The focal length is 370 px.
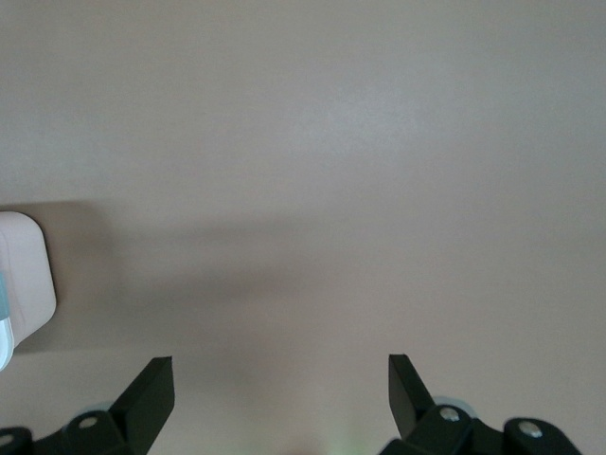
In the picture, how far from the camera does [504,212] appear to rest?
591mm

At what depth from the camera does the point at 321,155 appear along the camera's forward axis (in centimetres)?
57.7

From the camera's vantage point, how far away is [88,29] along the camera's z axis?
0.546m

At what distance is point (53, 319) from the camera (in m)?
0.624

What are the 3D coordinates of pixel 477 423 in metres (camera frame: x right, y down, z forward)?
(0.053, 0.059, 0.111)

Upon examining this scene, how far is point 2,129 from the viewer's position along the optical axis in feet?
1.873

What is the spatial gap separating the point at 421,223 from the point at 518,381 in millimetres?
340

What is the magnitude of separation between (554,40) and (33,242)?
850 millimetres

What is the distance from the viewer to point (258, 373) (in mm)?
642

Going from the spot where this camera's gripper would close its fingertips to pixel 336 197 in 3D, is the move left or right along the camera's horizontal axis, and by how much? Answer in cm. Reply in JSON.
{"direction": "right", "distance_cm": 6.1}

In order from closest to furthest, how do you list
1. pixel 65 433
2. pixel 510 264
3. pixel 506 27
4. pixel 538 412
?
pixel 65 433
pixel 506 27
pixel 510 264
pixel 538 412

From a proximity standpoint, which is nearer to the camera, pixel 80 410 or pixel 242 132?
pixel 242 132

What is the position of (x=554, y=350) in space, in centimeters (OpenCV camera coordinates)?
(43.4, 21.1, 63.2)

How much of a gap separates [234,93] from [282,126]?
89 mm

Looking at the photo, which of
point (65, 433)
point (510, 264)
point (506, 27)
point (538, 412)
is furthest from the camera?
point (538, 412)

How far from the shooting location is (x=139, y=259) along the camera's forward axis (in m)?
0.607

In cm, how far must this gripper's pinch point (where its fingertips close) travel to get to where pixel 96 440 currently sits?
8.0

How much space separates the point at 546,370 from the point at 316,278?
439mm

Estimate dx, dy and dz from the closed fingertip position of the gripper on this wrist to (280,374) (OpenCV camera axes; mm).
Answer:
(-32, 197, 479)

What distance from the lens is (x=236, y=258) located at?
0.606 meters

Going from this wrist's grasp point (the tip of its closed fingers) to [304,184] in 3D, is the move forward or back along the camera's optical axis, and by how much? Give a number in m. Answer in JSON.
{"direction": "forward", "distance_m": 0.421}

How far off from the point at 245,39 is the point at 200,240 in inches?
12.56

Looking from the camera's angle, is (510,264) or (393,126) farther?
(510,264)

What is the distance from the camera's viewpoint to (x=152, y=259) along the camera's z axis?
1.991 ft

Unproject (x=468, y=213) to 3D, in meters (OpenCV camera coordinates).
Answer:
(0.264, -0.025, 0.592)

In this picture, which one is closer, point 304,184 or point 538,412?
point 304,184

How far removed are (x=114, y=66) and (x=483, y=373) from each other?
0.791 m
